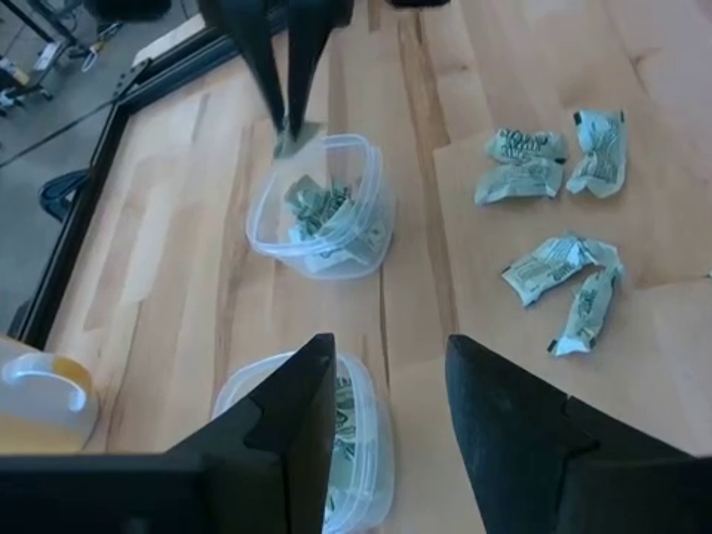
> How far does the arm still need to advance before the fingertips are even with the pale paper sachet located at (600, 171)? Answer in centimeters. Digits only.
16.2
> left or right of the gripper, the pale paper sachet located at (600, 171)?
right
